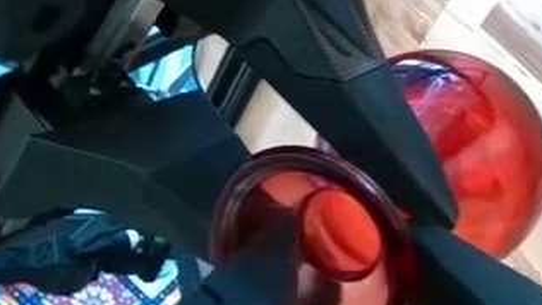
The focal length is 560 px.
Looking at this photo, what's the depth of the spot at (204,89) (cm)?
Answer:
77.7 cm.
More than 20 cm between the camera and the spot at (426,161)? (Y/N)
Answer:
N.
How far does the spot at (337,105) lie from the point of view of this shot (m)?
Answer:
0.101 m.
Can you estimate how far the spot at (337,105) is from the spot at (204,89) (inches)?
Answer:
27.1 in.
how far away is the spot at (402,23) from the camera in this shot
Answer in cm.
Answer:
47.4 cm.
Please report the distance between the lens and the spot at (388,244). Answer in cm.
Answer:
9.7 cm.
